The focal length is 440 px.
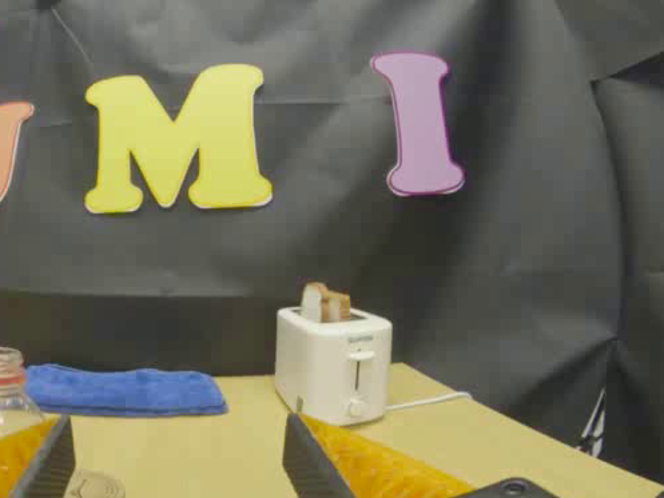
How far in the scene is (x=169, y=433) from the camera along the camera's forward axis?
49.1cm

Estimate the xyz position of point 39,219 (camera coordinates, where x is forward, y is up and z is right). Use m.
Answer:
(0.658, 0.061, -0.538)

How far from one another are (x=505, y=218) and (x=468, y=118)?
214mm

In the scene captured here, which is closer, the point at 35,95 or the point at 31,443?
the point at 31,443

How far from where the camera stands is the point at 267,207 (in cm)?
72.5

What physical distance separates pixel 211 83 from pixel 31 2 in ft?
2.001

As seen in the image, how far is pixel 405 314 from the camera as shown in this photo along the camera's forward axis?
76.5cm

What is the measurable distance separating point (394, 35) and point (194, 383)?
32.36 inches

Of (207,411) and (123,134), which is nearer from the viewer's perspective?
(207,411)

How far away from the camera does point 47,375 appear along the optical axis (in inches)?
21.84

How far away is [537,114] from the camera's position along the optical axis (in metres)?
0.763

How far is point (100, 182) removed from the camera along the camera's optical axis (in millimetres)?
693

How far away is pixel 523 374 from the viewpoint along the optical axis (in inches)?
30.06

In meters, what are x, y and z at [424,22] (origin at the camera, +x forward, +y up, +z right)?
(0.765, 0.511, 0.234)

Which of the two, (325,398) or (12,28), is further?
(12,28)

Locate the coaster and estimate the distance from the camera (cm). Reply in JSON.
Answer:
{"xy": [91, 490], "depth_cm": 31.9}

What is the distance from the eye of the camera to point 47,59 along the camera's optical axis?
700 millimetres

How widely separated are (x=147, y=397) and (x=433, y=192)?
596mm
